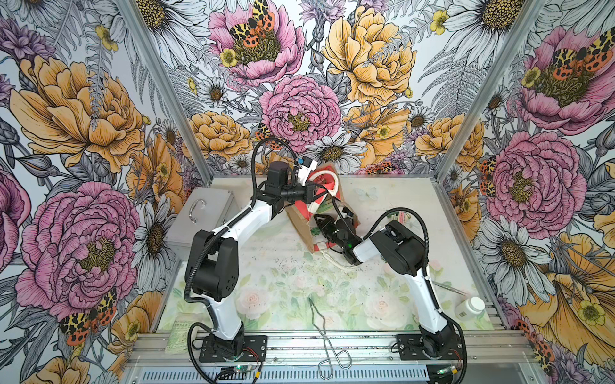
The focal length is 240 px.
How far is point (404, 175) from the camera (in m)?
1.28
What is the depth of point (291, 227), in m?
1.03
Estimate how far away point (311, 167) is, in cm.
77.5
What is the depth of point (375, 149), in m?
1.15
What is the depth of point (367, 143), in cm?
112.9
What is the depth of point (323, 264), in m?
0.94
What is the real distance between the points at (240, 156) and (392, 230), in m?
0.82
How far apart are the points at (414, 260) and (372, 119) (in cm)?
65.6
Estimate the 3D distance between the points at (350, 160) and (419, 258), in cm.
68.6
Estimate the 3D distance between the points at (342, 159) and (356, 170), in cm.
11.6
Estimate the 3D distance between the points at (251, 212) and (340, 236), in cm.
36.6
